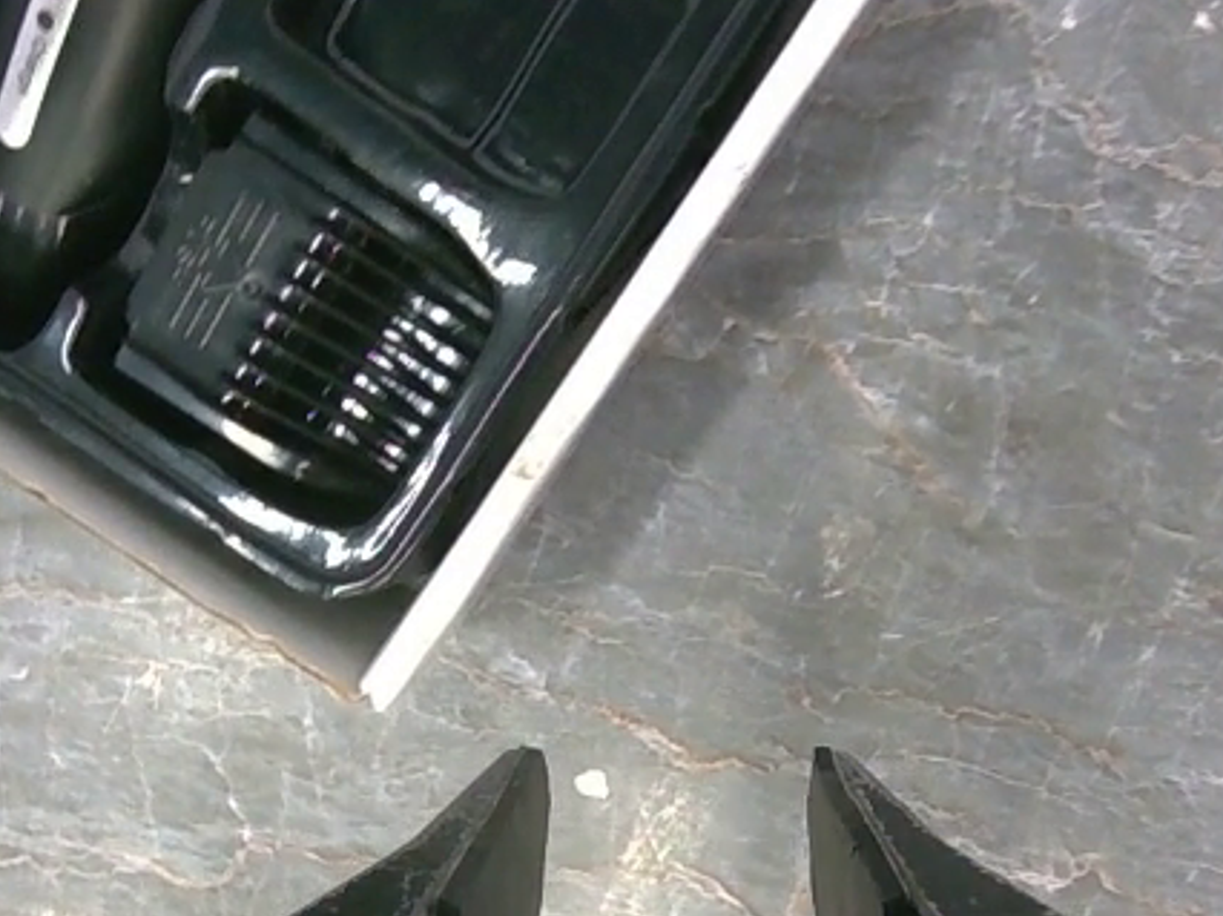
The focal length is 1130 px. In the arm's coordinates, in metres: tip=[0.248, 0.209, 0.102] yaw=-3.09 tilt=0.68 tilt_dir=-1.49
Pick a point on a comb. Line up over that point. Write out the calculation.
Comb: at (311, 317)
Spot straight below the gripper: (689, 638)
Error right in the image ≈ -0.060 m
Error up in the image ≈ 0.063 m
Image right, in the arm's axes = (cos(yaw), sin(yaw)) = (cos(-3.09), sin(-3.09)) = (-0.999, -0.052)
Image up, in the arm's axes = (-sin(yaw), cos(yaw)) = (0.052, -0.999)
Move = error right × image right + error up × image up = -0.060 × (-0.999, -0.052) + 0.063 × (0.052, -0.999) = (0.063, -0.060) m
New position = tip + move = (0.248, 0.209) + (0.063, -0.060) = (0.311, 0.149) m
Distance to move = √(0.063² + (-0.060)²) = 0.087 m
Lined up to begin with (within 0.02 m)? 0.087 ≥ 0.02, so no
